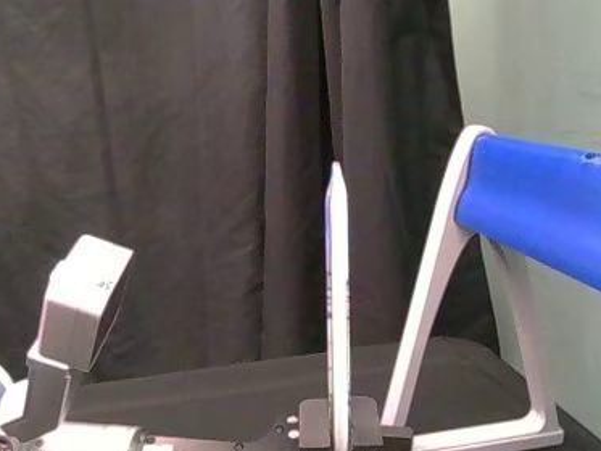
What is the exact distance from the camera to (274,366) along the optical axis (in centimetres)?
72.2

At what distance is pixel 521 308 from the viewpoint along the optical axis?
53.8 cm

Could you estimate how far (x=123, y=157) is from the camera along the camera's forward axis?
1.201m

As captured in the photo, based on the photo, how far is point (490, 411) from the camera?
60.4 centimetres

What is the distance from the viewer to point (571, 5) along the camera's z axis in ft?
3.007

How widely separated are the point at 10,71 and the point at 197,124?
1.265 ft

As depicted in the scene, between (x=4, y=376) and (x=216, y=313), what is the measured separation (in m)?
0.797

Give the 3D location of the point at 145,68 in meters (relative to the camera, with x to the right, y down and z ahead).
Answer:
(-0.286, -0.292, 1.160)

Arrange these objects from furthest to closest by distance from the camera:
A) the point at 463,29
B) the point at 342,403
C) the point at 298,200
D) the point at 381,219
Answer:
1. the point at 463,29
2. the point at 298,200
3. the point at 381,219
4. the point at 342,403

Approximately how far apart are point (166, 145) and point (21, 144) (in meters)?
0.297

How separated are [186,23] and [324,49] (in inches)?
13.38

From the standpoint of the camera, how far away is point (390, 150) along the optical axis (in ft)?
2.748

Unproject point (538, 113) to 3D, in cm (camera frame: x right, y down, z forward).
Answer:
(39.4, -18.6, 103.8)

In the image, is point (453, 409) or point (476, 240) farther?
point (476, 240)

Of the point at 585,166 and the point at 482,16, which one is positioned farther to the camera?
the point at 482,16

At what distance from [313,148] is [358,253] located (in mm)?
228

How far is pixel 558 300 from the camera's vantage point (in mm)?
1055

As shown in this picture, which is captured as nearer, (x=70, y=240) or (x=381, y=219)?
(x=381, y=219)

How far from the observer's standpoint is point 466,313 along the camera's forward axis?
1120 millimetres

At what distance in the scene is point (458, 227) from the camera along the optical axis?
487 millimetres

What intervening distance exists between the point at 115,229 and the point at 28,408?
970 mm

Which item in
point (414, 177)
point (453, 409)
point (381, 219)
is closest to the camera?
point (453, 409)

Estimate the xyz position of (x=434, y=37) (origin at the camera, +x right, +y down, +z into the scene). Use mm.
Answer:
(204, -287, 954)
